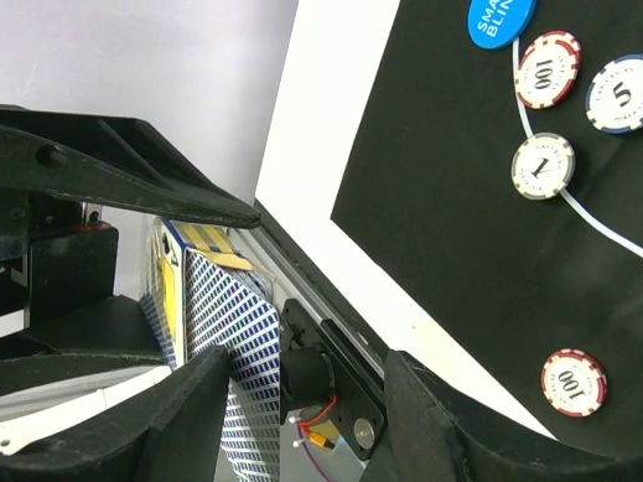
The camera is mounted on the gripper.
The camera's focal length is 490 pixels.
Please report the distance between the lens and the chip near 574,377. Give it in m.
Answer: Its depth is about 0.303 m.
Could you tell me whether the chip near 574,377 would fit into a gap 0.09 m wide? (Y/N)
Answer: Y
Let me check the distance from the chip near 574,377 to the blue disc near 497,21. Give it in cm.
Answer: Approximately 24.0 cm.
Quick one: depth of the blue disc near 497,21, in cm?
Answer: 32.6 cm from the camera.
